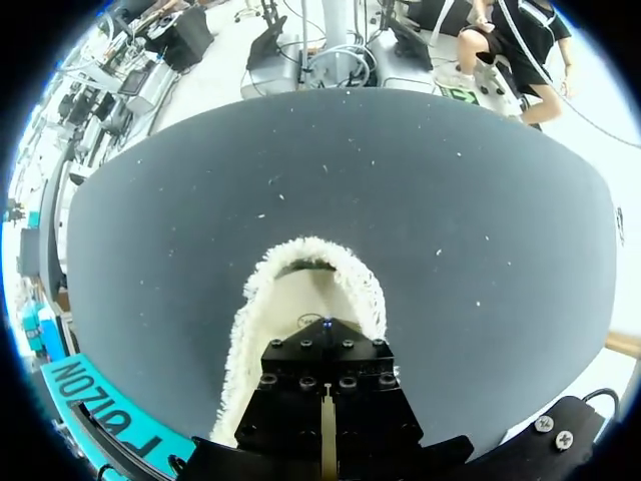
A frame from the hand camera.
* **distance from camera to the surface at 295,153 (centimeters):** 13.7
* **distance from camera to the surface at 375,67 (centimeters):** 62.6
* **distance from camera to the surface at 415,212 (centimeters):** 12.8
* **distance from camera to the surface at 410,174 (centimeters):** 13.0
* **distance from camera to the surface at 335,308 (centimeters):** 9.8
